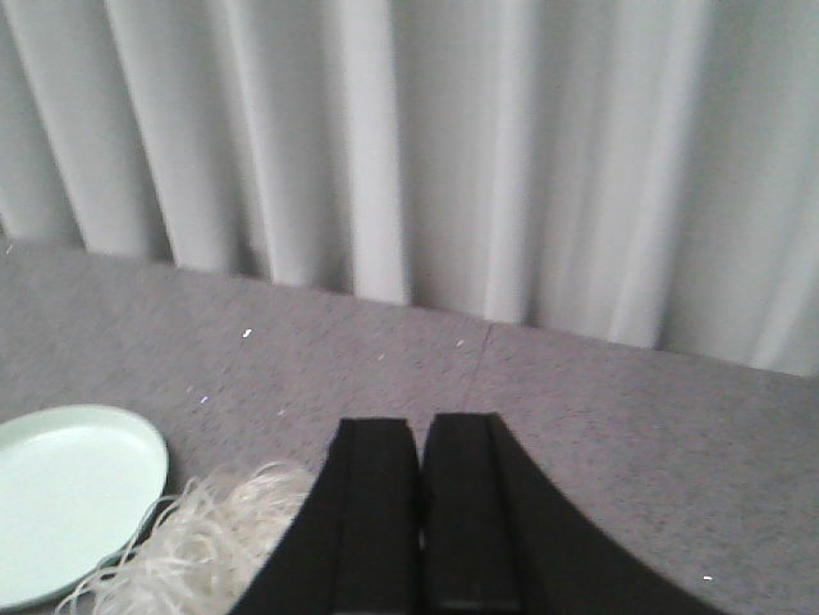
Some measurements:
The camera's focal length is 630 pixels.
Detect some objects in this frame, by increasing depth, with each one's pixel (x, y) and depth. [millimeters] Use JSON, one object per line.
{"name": "white string bundle", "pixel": [198, 556], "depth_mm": 343}
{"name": "pale green plate", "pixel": [77, 482], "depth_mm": 503}
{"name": "white curtain", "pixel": [631, 172], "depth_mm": 588}

